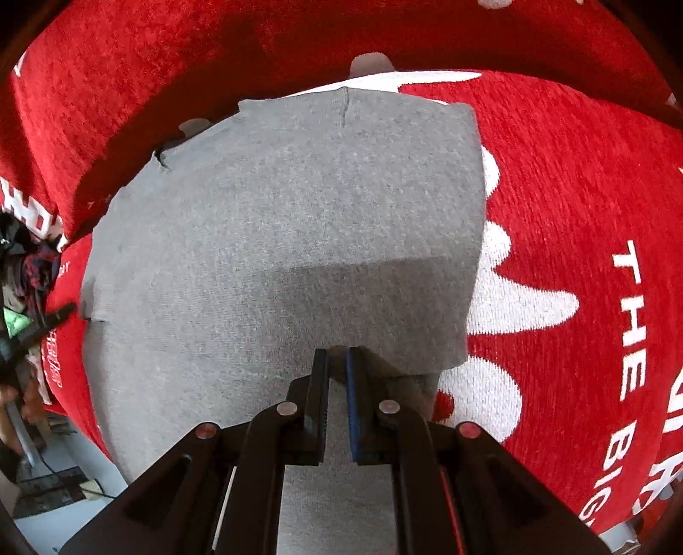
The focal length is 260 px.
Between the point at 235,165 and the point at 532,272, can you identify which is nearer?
the point at 532,272

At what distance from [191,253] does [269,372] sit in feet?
0.354

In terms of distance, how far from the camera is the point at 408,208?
0.440 feet

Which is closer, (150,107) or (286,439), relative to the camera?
(286,439)

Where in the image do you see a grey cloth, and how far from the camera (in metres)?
(278, 239), 0.153 metres

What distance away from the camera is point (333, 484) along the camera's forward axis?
4.81 inches

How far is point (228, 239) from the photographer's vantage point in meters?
0.166

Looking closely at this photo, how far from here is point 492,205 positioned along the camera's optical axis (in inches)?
5.22

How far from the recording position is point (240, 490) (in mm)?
45

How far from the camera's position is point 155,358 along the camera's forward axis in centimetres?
17.8

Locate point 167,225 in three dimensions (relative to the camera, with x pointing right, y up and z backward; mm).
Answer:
(-149, 56, -195)

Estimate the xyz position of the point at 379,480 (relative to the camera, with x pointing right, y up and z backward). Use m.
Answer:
(0.023, -0.105, -0.116)

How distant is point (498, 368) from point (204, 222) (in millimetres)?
216

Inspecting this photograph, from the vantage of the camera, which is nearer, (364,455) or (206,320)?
(364,455)

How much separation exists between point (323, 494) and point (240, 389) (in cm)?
8.2

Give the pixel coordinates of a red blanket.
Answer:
(576,222)

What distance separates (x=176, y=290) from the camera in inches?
6.83

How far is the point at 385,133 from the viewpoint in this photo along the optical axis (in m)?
0.148

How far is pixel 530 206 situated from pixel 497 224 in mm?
29
